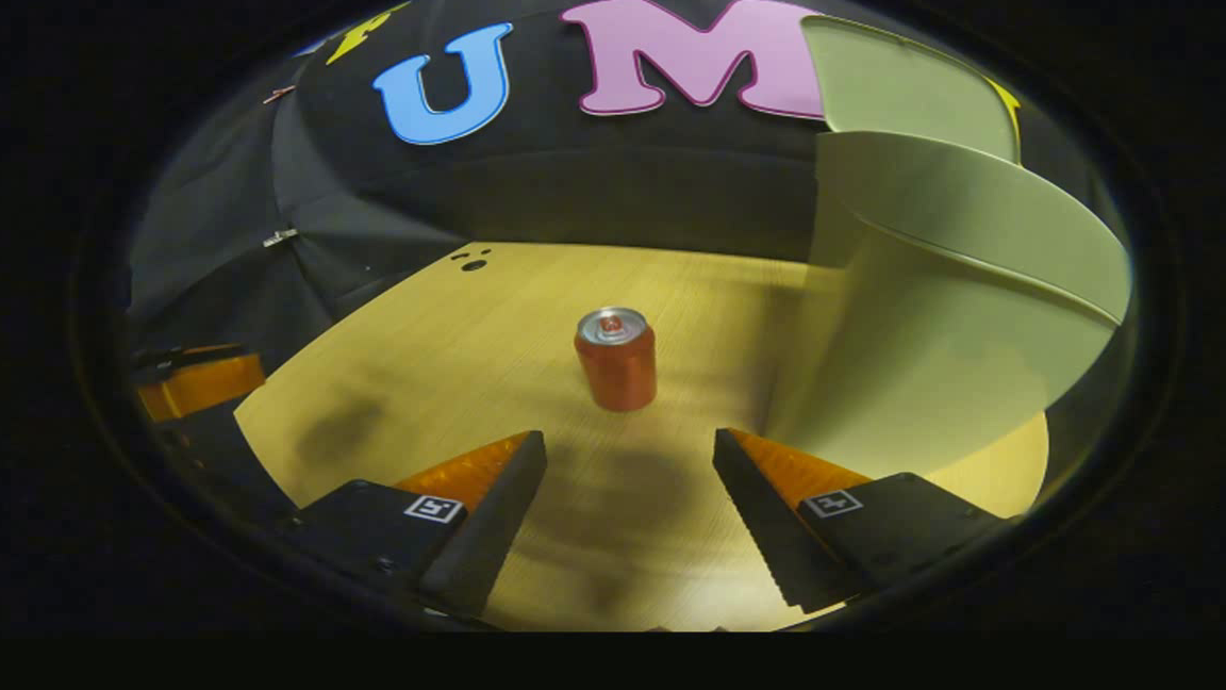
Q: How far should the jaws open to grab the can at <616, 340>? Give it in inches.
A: From the image, the width of the can at <616, 340> is estimated at 2.5 in.
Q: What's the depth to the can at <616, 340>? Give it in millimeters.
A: Measured from the camera, the can at <616, 340> is 276 mm away.
